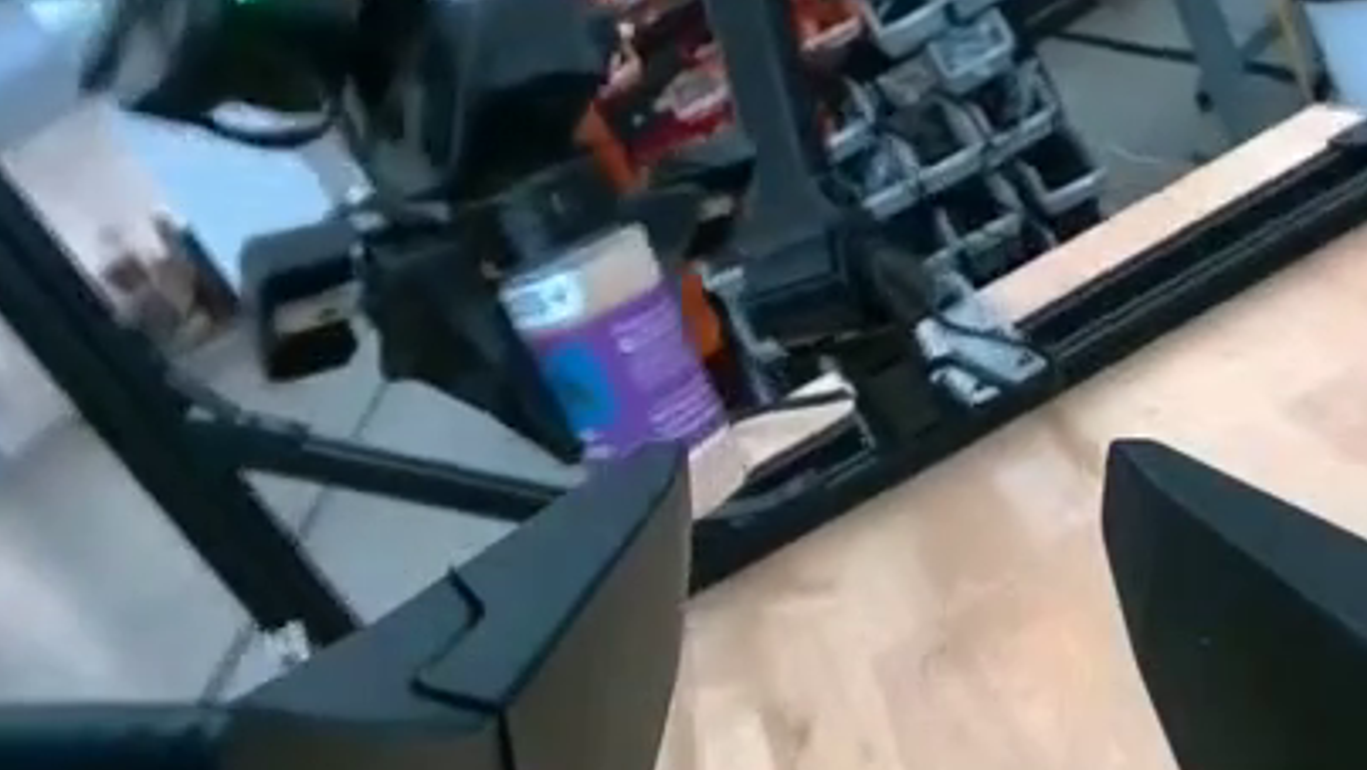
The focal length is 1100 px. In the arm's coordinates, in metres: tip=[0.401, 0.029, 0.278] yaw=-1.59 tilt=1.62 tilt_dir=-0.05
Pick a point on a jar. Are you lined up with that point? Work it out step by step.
Jar: at (608, 347)
Going straight down, the gripper lands: below the picture
Error right in the picture: about -0.088 m
Error up in the picture: about 0.214 m
Picture right, in the arm's axes = (cos(yaw), sin(yaw)) = (cos(-1.59), sin(-1.59)) = (-0.019, -1.000)
Picture up, in the arm's axes = (-sin(yaw), cos(yaw)) = (1.000, -0.019)
Move = error right * picture right + error up * picture up = -0.088 * (-0.019, -1.000) + 0.214 * (1.000, -0.019) = (0.216, 0.084) m
New position = tip + move = (0.401, 0.029) + (0.216, 0.084) = (0.617, 0.113) m
Length of the move = sqrt(0.216^2 + 0.084^2) = 0.232 m
Lined up (within 0.02 m)? 0.232 >= 0.02, so no
